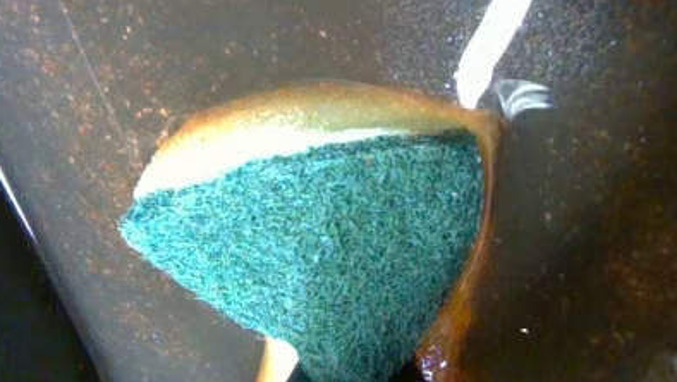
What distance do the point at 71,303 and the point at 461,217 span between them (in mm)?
98

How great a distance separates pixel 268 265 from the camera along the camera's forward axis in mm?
76

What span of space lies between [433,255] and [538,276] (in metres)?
0.017

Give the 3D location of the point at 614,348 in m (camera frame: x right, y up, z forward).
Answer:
(0.039, -0.022, 0.079)

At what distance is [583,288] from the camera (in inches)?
3.02

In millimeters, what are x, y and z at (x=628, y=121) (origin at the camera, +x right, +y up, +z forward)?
(35, 8, 66)

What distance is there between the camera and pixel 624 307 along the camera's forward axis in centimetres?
7.6

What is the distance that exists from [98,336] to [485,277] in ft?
0.302

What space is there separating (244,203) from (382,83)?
0.083 feet

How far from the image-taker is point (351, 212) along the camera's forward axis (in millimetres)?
73

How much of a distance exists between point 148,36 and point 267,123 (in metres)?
0.029

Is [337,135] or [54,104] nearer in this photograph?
[337,135]

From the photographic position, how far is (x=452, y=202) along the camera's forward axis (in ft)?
0.240

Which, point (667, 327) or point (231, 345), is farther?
point (231, 345)

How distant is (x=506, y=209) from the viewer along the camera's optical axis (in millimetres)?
77

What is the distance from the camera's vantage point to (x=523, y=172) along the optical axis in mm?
74

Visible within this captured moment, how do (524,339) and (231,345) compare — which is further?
(231,345)

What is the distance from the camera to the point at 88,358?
13.2 centimetres

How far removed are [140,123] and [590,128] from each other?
7.5 cm

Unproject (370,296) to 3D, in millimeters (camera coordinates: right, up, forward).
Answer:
(4, -14, 75)

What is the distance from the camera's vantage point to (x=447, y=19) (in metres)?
0.069
